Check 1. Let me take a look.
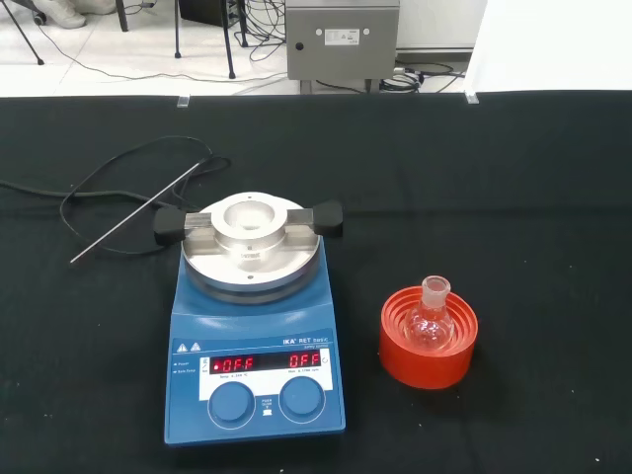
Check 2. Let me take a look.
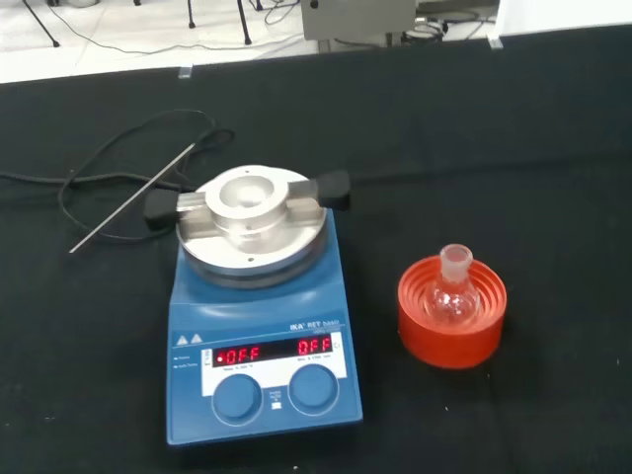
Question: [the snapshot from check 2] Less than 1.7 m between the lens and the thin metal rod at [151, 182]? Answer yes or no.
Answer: Yes

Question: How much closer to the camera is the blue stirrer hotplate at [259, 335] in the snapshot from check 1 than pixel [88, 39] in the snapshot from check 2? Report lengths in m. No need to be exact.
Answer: 2.05 m

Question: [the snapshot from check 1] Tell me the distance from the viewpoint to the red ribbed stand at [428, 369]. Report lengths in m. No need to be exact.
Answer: 0.58 m

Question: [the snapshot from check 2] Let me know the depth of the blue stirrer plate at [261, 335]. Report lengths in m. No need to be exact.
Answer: 0.52 m

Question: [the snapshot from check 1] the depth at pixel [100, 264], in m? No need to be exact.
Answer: 0.72 m

